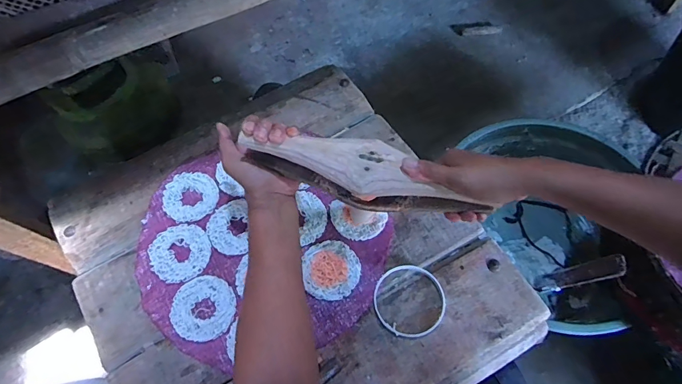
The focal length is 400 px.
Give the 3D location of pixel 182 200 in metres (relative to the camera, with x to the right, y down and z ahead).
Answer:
(-0.233, 0.012, 0.588)

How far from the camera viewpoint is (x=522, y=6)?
1198 millimetres

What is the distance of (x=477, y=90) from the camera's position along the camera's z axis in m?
1.05

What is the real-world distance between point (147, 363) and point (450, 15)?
1171 mm

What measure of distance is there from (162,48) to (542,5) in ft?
3.56

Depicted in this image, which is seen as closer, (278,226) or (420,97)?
(278,226)

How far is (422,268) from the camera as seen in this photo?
0.53 m

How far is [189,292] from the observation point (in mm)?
526

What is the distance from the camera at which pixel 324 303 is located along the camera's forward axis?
51.6 centimetres

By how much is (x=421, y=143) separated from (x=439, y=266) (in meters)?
0.50

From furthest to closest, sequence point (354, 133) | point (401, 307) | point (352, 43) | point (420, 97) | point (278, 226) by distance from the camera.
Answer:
point (352, 43), point (420, 97), point (354, 133), point (401, 307), point (278, 226)

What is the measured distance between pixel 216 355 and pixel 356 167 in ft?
0.96

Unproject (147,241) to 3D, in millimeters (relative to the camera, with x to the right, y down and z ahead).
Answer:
(-273, 69, 562)

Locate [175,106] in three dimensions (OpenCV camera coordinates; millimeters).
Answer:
(-391, -203, 945)

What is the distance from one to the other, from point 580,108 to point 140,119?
1.08 metres

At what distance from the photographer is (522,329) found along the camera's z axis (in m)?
0.50

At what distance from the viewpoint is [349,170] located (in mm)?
426

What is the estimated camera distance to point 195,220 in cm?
57.1

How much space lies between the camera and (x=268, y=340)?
0.38 m

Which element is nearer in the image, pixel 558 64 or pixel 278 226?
pixel 278 226

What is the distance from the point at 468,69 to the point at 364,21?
1.159 ft

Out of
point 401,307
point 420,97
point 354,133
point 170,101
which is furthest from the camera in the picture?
point 420,97

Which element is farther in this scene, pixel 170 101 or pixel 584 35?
pixel 584 35
